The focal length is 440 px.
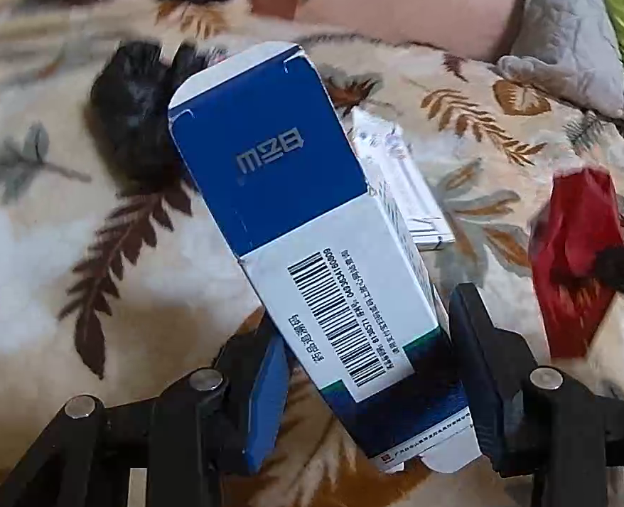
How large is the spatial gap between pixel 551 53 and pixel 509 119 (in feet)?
0.690

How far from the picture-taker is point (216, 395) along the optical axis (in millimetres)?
82

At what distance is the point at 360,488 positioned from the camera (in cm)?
15.8

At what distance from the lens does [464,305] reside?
4.19 inches

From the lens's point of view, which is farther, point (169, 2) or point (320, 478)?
point (169, 2)

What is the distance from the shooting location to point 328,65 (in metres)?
0.453

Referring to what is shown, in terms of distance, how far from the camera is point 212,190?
3.51 inches

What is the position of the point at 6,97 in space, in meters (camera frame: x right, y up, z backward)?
(-0.246, 0.106, -0.265)

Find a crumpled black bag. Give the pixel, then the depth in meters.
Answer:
(130, 122), 0.230 meters

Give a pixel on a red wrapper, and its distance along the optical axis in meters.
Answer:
(573, 250), 0.164 meters

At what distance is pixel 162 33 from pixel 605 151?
1.925 ft

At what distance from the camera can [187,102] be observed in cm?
8.2

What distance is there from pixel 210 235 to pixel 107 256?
2.38 inches

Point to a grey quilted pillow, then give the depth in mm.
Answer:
(571,44), 540 mm

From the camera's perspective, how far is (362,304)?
99mm

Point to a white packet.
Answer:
[399, 178]

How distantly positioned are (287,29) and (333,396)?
521 mm

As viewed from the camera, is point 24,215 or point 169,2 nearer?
point 24,215

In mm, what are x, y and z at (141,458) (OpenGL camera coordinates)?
(-34, -41, -75)

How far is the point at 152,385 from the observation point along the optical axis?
169 mm

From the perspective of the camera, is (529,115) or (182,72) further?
(529,115)
